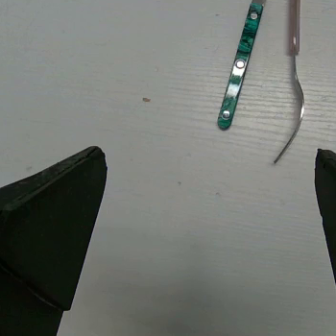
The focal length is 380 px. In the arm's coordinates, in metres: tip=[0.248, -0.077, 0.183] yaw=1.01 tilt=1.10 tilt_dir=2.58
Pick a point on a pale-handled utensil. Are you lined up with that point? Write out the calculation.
Pale-handled utensil: pixel (294, 14)
Where the gripper would land if it went straight down: (221, 178)
Gap right in the picture ~ 0.067 m
Gap up in the picture ~ 0.146 m
Picture right, in the arm's axes = (cos(yaw), sin(yaw)) = (cos(1.01), sin(1.01)) = (0.532, 0.847)
Picture up, in the arm's axes = (-sin(yaw), cos(yaw)) = (-0.847, 0.532)
Move = gap right * picture right + gap up * picture up = 0.067 * (0.532, 0.847) + 0.146 * (-0.847, 0.532) = (-0.088, 0.134) m
Target = tip + move = (0.248, -0.077) + (-0.088, 0.134) = (0.160, 0.057) m
Length of the move = sqrt((-0.088)**2 + 0.134**2) = 0.160 m
Lined up (within 0.02 m)? 0.160 >= 0.02, so no
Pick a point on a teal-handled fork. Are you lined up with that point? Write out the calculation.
Teal-handled fork: pixel (246, 53)
Where the gripper would land if it went straight down: (221, 178)
Gap right in the picture ~ 0.023 m
Gap up in the picture ~ 0.108 m
Picture right, in the arm's axes = (cos(yaw), sin(yaw)) = (cos(1.01), sin(1.01)) = (0.532, 0.847)
Picture up, in the arm's axes = (-sin(yaw), cos(yaw)) = (-0.847, 0.532)
Move = gap right * picture right + gap up * picture up = 0.023 * (0.532, 0.847) + 0.108 * (-0.847, 0.532) = (-0.079, 0.077) m
Target = tip + move = (0.248, -0.077) + (-0.079, 0.077) = (0.169, 0.000) m
Length of the move = sqrt((-0.079)**2 + 0.077**2) = 0.110 m
Lined up (within 0.02 m)? 0.110 >= 0.02, so no
